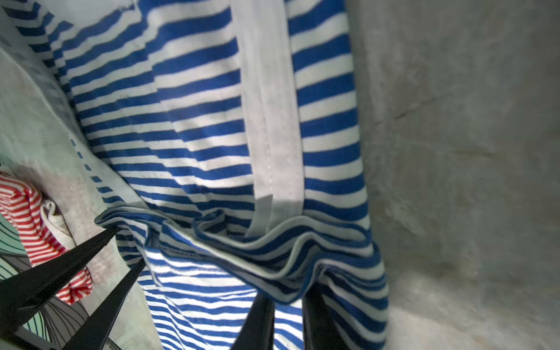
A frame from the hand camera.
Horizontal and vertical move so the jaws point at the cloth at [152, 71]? 56 millimeters to the left and 86 millimeters up, roughly.
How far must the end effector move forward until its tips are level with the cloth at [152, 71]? Close to 33 millimeters.
